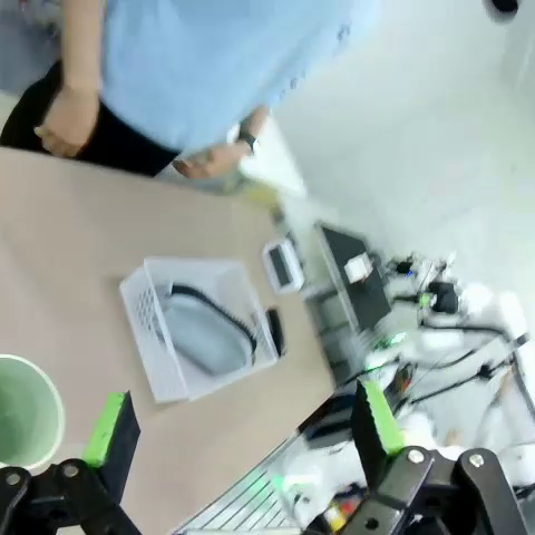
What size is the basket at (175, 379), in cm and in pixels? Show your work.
Physical size ≈ 21.2 cm
Opposite edges: (177, 259), (220, 387)
Size in pixels = sqrt((220 - 177)^2 + (387 - 259)^2) = 135 px
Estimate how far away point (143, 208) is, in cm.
73.2
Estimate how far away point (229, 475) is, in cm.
63.2
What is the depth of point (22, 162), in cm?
54.8
